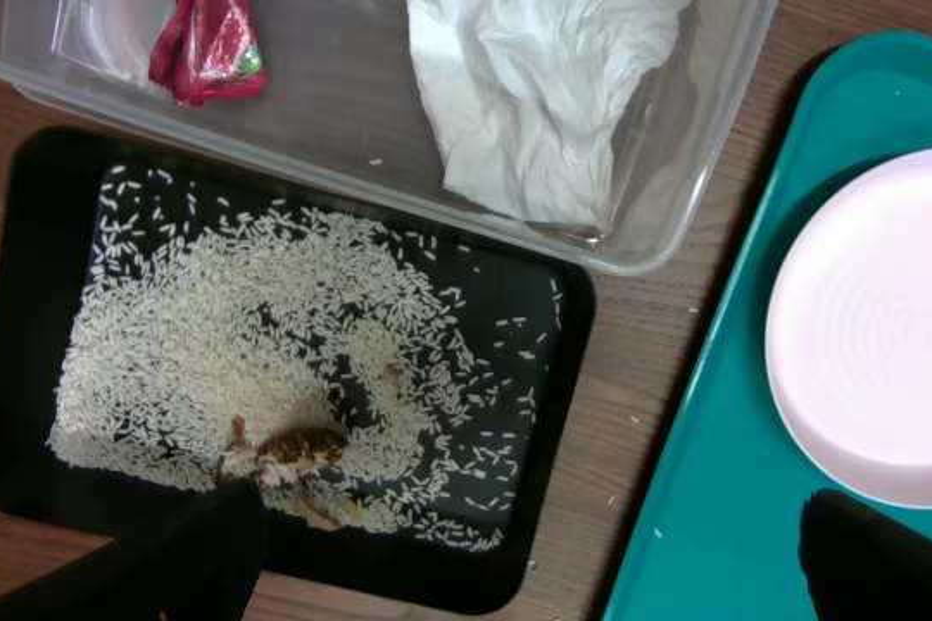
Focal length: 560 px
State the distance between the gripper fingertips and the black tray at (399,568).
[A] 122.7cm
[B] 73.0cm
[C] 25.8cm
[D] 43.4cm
C
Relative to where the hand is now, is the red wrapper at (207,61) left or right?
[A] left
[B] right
A
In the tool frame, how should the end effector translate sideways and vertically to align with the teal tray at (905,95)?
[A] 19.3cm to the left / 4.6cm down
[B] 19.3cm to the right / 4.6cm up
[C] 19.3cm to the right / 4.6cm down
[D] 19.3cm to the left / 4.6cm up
B
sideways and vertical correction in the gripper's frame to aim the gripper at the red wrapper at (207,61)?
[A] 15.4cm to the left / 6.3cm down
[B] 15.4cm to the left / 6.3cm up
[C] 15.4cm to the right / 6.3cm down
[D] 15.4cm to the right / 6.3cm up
B
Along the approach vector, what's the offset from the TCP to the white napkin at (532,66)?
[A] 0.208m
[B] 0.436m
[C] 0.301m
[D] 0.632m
A
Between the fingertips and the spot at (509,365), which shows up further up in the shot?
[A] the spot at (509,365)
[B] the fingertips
A
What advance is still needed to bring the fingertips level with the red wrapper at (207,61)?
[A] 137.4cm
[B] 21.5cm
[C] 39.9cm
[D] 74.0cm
B
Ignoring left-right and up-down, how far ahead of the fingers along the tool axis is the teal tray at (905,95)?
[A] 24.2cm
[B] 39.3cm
A
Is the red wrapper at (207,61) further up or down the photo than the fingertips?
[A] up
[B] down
A
